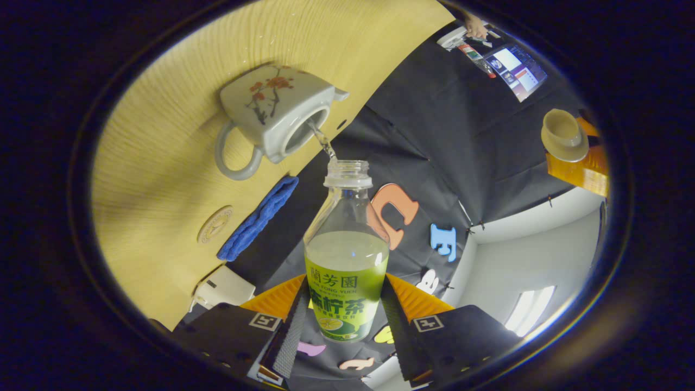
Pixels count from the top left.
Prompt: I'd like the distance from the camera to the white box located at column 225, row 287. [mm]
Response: About 366 mm from the camera.

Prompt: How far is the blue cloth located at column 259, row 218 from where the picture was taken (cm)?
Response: Roughly 43.6 cm from the viewpoint.

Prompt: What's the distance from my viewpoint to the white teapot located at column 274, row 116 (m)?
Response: Roughly 0.075 m.

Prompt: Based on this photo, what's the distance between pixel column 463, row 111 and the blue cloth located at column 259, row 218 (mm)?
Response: I'd say 949 mm.

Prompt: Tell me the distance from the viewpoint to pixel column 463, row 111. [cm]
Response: Close to 56.9 cm.

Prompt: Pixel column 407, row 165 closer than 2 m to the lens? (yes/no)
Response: Yes

